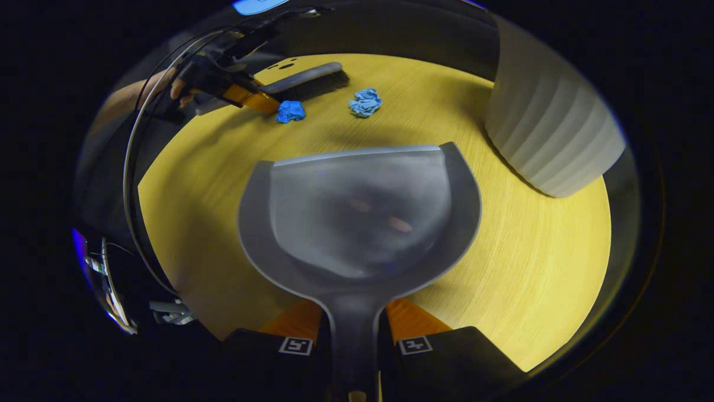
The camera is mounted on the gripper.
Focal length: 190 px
1. For this image, is the camera closer to pixel (311, 195) or not, when compared with pixel (403, 286)?
No
2. Which is nearest the camera out of pixel (470, 191) and pixel (343, 139)?
Pixel (470, 191)
3. Pixel (431, 102): how much farther than pixel (267, 259)? Round it.
0.11 meters
4. Pixel (480, 299) is how far from the camera? Round it.
0.12 meters
